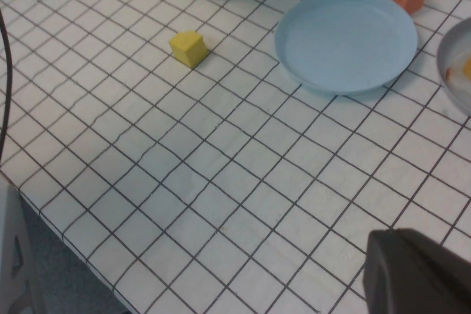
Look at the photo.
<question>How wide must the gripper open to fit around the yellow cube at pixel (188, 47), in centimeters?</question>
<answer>5</answer>
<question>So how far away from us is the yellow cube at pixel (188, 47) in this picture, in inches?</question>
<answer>22</answer>
